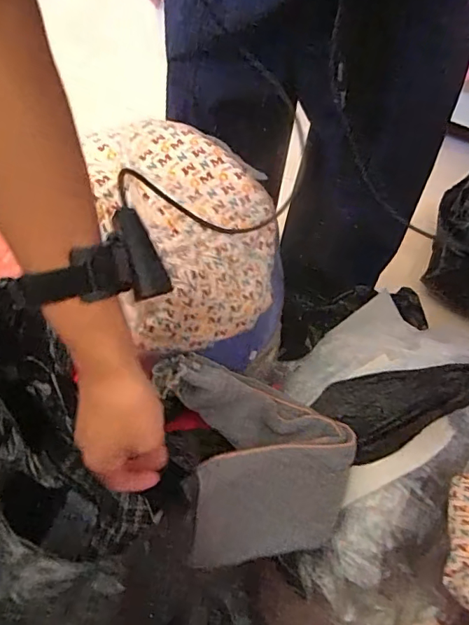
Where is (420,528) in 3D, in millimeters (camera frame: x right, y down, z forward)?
(231, 270, 568)

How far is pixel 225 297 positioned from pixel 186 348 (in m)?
0.075

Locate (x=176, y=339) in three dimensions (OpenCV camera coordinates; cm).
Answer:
(-6.1, 2.9, 49.9)

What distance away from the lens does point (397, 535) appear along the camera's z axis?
55.8 cm

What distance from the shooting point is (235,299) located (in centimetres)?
50.4

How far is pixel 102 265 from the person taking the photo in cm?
33.0

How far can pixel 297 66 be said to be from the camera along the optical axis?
540 mm

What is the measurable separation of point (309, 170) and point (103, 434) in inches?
16.55

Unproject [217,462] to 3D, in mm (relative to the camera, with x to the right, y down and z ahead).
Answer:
(-19, 167, 515)

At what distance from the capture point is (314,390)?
638 mm

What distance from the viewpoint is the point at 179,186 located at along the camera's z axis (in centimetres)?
50.4

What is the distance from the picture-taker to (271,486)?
54.3 centimetres

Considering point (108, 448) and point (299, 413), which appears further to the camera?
point (299, 413)

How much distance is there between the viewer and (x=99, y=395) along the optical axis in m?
0.344

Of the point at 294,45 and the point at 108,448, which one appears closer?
the point at 108,448

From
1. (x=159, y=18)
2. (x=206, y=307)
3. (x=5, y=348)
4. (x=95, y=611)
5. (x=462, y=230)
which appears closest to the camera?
(x=95, y=611)

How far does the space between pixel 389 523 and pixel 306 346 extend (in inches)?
10.41

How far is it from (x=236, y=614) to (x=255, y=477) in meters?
0.141

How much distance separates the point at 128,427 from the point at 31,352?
321 millimetres

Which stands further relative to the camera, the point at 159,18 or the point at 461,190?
the point at 159,18

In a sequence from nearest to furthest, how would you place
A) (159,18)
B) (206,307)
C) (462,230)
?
1. (206,307)
2. (462,230)
3. (159,18)

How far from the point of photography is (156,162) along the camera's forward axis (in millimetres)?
511
